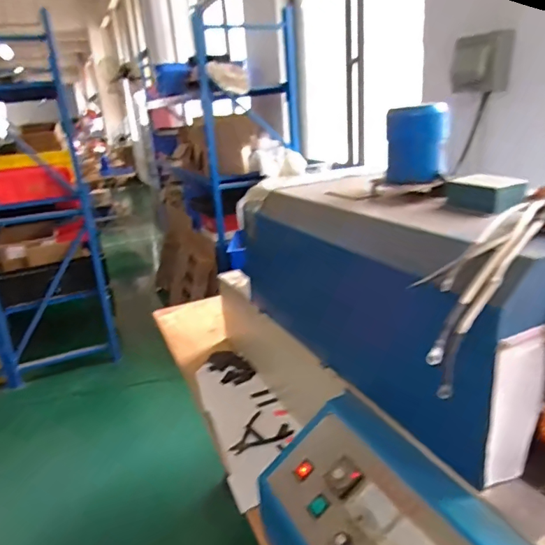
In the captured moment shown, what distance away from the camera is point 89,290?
2.672m

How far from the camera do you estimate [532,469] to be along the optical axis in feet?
2.155

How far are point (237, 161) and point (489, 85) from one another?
1.536m

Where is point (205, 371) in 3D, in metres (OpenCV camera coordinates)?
(-0.196, 0.288, 1.317)

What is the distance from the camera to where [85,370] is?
2.402m

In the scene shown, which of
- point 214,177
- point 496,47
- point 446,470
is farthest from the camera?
point 214,177

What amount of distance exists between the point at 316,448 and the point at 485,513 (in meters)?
0.263

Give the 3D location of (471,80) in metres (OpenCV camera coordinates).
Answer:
(0.674, -0.650, 1.533)

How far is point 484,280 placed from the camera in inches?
19.57

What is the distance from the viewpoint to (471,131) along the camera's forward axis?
1.629 metres

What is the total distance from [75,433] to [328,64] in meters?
2.475

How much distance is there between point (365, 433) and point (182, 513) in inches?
85.56

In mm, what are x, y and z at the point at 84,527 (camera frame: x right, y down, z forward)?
(-946, 1284, 2281)

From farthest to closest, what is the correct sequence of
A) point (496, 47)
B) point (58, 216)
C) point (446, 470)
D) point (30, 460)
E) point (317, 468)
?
point (58, 216) → point (30, 460) → point (496, 47) → point (317, 468) → point (446, 470)

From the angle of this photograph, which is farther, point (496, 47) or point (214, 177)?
point (214, 177)

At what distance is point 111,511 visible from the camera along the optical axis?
2340 millimetres

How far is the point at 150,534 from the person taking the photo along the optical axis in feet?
7.915

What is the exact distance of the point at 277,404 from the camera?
3.820 feet

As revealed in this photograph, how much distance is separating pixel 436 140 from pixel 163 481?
2.323 m

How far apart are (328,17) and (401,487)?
102.86 inches

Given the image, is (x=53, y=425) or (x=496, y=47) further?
(x=53, y=425)

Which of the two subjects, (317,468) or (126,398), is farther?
(126,398)

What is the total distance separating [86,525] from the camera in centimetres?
228.4
